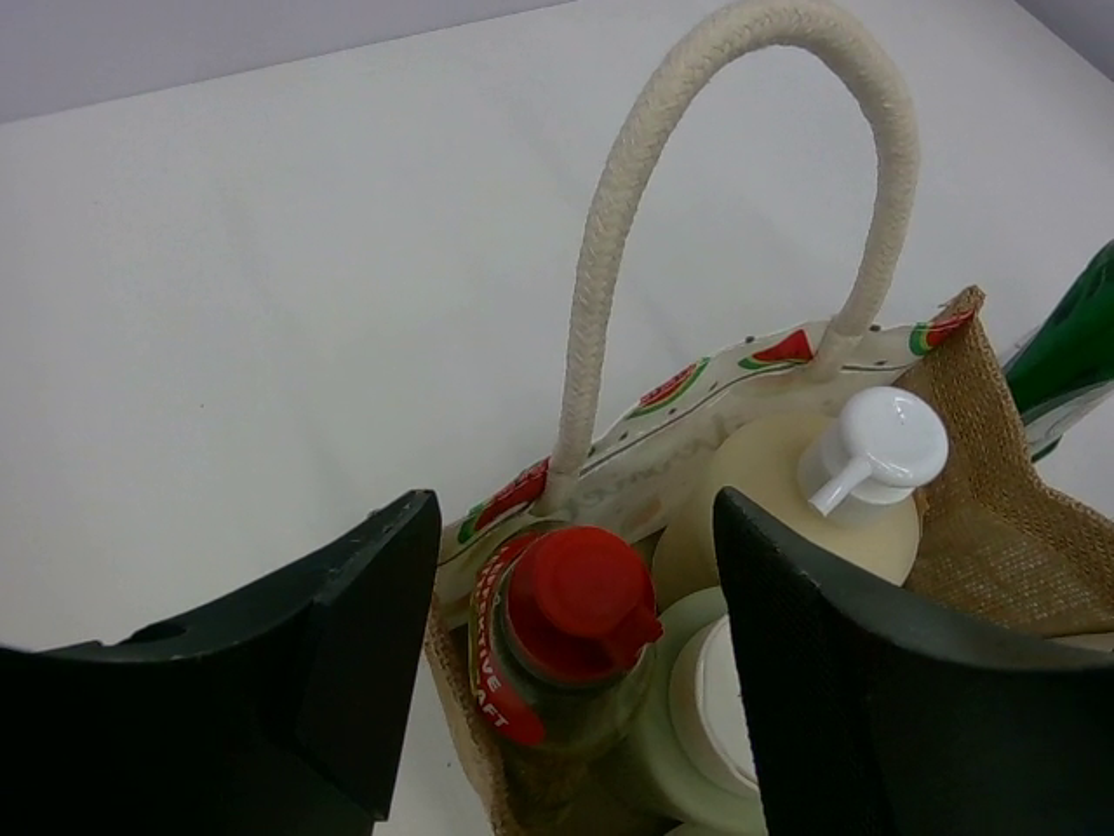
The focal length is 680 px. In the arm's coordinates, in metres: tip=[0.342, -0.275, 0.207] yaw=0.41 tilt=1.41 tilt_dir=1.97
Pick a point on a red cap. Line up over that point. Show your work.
Red cap: at (582, 619)
Spot straight below the gripper: (537, 671)
Error right in the image ≈ 0.001 m
Error up in the image ≈ -0.028 m (as if seen from straight overhead; perspective puts the point's pixel above the landing spot)
Image right, in the arm's axes = (cos(yaw), sin(yaw)) = (cos(0.41), sin(0.41)) = (0.917, 0.399)
Image up, in the arm's axes = (-sin(yaw), cos(yaw)) = (-0.399, 0.917)
Move = error right × image right + error up × image up = 0.001 × (0.917, 0.399) + (-0.028) × (-0.399, 0.917) = (0.012, -0.025) m
Goal = tip + move = (0.342, -0.275) + (0.012, -0.025) = (0.354, -0.300) m
Length of the move = √(0.012² + (-0.025)²) = 0.028 m
Lined up before the move (within 0.02 m)? 0.028 ≥ 0.02, so no
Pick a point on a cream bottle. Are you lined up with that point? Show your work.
Cream bottle: at (841, 478)
Spot straight below the gripper: (537, 671)
Error right in the image ≈ 0.074 m
Error up in the image ≈ 0.020 m
Image right, in the arm's axes = (cos(yaw), sin(yaw)) = (cos(0.41), sin(0.41)) = (0.917, 0.399)
Image up, in the arm's axes = (-sin(yaw), cos(yaw)) = (-0.399, 0.917)
Move = error right × image right + error up × image up = 0.074 × (0.917, 0.399) + 0.020 × (-0.399, 0.917) = (0.060, 0.048) m
Goal = tip + move = (0.342, -0.275) + (0.060, 0.048) = (0.402, -0.227) m
Length of the move = √(0.060² + 0.048²) = 0.077 m
Lined up (within 0.02 m)? 0.077 ≥ 0.02, so no
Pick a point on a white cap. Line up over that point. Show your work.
White cap: at (883, 448)
Spot straight below the gripper: (537, 671)
Error right in the image ≈ 0.086 m
Error up in the image ≈ 0.028 m
Image right, in the arm's axes = (cos(yaw), sin(yaw)) = (cos(0.41), sin(0.41)) = (0.917, 0.399)
Image up, in the arm's axes = (-sin(yaw), cos(yaw)) = (-0.399, 0.917)
Move = error right × image right + error up × image up = 0.086 × (0.917, 0.399) + 0.028 × (-0.399, 0.917) = (0.068, 0.060) m
Goal = tip + move = (0.342, -0.275) + (0.068, 0.060) = (0.410, -0.215) m
Length of the move = √(0.068² + 0.060²) = 0.091 m
Lined up before the move (within 0.02 m)? 0.091 ≥ 0.02, so no
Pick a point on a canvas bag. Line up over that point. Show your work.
Canvas bag: at (1015, 552)
Spot straight below the gripper: (537, 671)
Error right in the image ≈ 0.157 m
Error up in the image ≈ 0.020 m
Image right, in the arm's axes = (cos(yaw), sin(yaw)) = (cos(0.41), sin(0.41)) = (0.917, 0.399)
Image up, in the arm's axes = (-sin(yaw), cos(yaw)) = (-0.399, 0.917)
Move = error right × image right + error up × image up = 0.157 × (0.917, 0.399) + 0.020 × (-0.399, 0.917) = (0.136, 0.081) m
Goal = tip + move = (0.342, -0.275) + (0.136, 0.081) = (0.478, -0.194) m
Length of the move = √(0.136² + 0.081²) = 0.158 m
Lined up before the move (within 0.02 m)? 0.158 ≥ 0.02, so no
